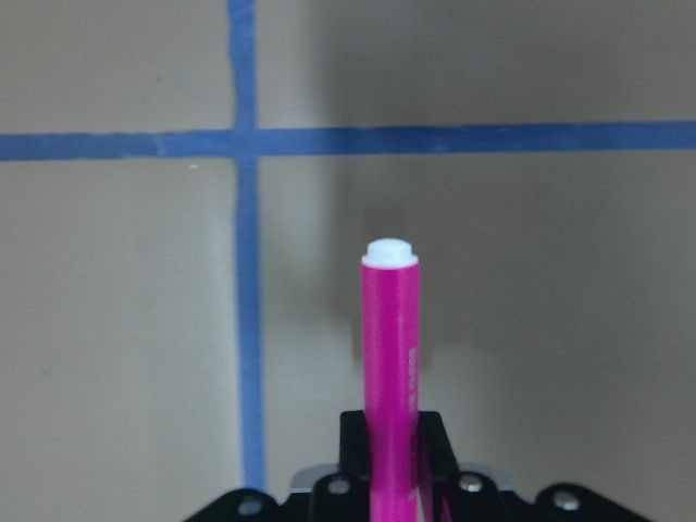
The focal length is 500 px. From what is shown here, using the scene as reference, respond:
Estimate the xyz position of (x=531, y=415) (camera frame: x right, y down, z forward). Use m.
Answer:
(0.073, 0.062, 0.205)

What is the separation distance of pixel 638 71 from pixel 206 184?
16.1 centimetres

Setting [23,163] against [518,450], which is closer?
[23,163]

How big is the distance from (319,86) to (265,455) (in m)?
0.148

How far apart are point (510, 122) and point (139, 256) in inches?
5.79

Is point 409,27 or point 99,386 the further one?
point 99,386

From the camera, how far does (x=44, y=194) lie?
18.9cm

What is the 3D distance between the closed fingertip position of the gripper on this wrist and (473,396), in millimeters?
57

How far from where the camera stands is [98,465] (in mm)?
211

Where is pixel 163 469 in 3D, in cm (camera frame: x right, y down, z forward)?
(-7.8, 8.6, 21.1)

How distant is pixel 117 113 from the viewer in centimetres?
18.3

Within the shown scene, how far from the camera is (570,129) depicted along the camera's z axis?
182 mm

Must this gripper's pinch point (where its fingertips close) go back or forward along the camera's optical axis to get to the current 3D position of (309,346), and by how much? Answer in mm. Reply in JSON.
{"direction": "forward", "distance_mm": 39}

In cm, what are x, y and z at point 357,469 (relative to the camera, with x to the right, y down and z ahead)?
(0.2, 5.1, 12.5)

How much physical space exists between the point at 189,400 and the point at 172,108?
11.4 centimetres

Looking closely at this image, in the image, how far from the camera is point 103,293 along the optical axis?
196 millimetres

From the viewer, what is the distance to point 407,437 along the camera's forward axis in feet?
0.475

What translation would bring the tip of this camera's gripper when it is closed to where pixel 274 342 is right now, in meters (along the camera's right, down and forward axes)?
(-0.043, -0.026, 0.039)

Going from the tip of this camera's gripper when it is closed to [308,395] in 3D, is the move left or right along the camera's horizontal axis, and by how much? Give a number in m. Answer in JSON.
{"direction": "left", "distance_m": 0.030}

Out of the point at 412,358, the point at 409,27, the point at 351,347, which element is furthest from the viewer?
the point at 351,347

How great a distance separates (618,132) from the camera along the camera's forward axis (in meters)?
0.182

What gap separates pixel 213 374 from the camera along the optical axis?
202 millimetres

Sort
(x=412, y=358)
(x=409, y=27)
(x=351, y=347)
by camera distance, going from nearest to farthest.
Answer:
(x=412, y=358)
(x=409, y=27)
(x=351, y=347)

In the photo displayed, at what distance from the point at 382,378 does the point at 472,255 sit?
0.237 ft

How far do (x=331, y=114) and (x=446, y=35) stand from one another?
49 millimetres

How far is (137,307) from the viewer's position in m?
0.197
